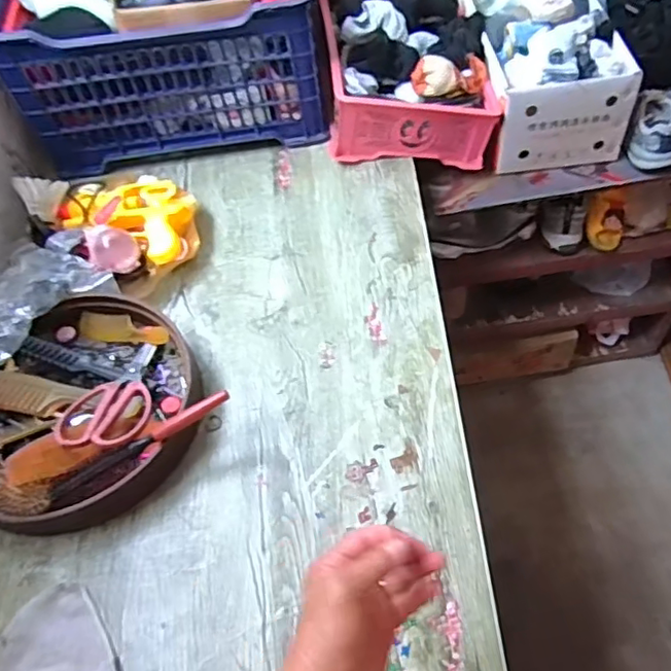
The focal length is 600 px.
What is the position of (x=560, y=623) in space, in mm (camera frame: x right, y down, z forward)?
(485, 622, 1195)

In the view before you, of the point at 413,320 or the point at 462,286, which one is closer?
the point at 413,320

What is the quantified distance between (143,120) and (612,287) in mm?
1045

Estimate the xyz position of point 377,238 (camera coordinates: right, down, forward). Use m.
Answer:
(0.066, -0.142, 0.894)

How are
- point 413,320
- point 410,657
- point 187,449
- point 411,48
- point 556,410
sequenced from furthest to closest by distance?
point 556,410
point 411,48
point 413,320
point 187,449
point 410,657

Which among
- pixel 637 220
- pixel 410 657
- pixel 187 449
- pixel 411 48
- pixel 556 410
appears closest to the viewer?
pixel 410 657

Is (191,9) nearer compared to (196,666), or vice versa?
(196,666)

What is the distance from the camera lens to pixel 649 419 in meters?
1.41

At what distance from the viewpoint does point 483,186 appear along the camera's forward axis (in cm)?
103.6

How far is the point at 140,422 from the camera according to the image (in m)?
0.70

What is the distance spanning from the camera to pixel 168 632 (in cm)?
60.7

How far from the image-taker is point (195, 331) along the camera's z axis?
2.705 feet

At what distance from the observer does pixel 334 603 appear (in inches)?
14.52

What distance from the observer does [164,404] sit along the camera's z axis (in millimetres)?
748

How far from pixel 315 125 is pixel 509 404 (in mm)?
862

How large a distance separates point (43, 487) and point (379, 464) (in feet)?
1.20

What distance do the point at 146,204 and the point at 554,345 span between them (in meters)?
1.00

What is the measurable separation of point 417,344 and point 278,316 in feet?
0.64

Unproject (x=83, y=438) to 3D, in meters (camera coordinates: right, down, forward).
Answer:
(-0.266, 0.114, 0.675)

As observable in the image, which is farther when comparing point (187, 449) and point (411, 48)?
point (411, 48)

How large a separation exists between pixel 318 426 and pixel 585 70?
2.222 feet

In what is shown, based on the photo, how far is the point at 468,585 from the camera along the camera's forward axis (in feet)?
1.93

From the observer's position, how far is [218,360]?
31.38 inches
